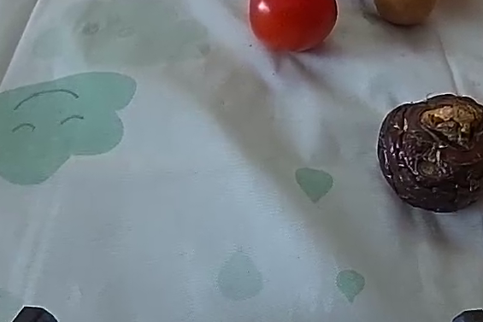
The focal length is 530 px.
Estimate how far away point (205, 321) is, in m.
0.134
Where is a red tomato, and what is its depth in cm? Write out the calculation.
Pixel: (294, 11)
Edges: (249, 10), (337, 10)
Span in pixels = 337 - 249 = 88 px
True span ≈ 3.1 cm
Distance from the camera = focal length · true span / span in pixels = 530 · 3.1 / 88 = 18.7 cm
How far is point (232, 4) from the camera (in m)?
0.202
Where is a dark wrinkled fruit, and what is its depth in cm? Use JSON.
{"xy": [437, 146], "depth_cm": 14.1}
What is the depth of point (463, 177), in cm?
14.0
